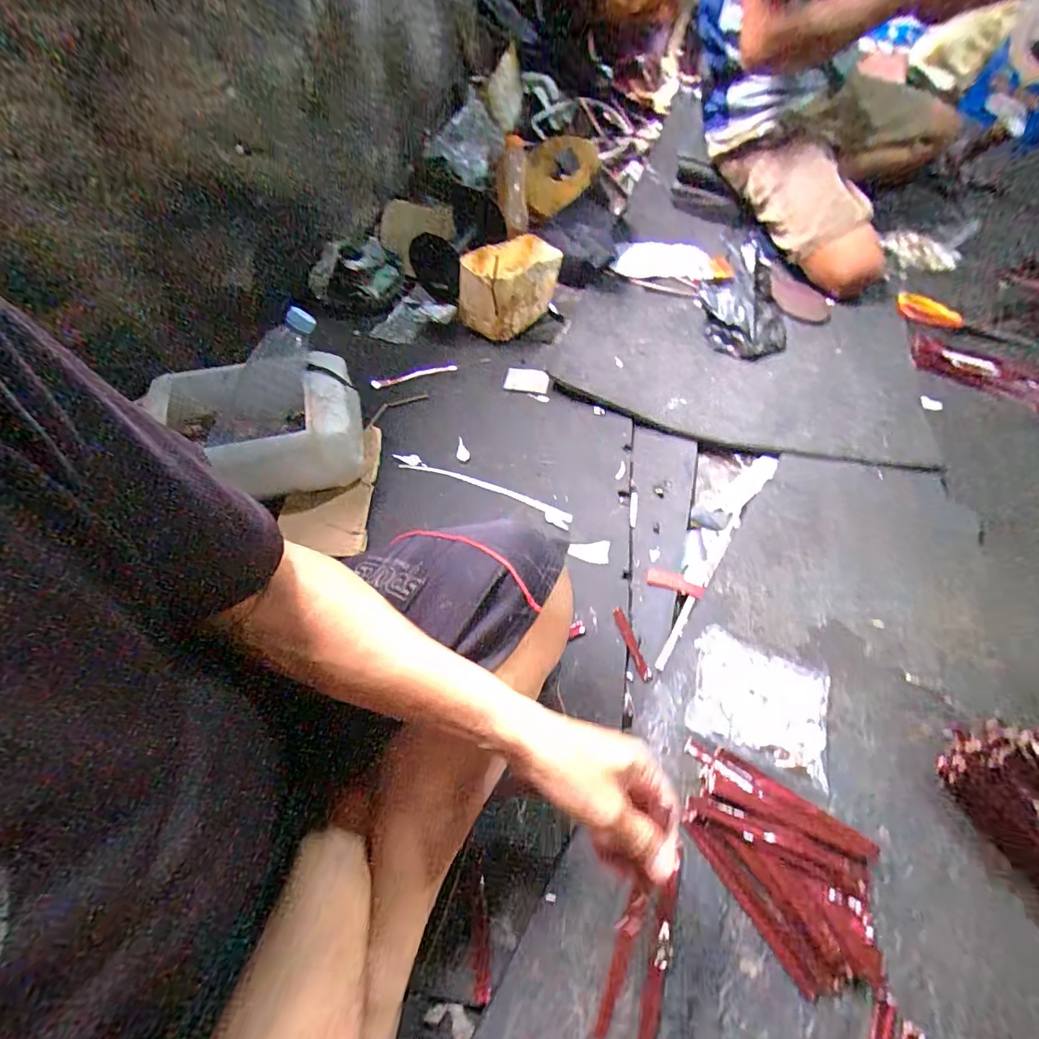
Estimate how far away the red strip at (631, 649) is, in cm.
56.2
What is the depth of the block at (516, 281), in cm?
86.1
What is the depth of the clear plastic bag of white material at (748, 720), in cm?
51.1
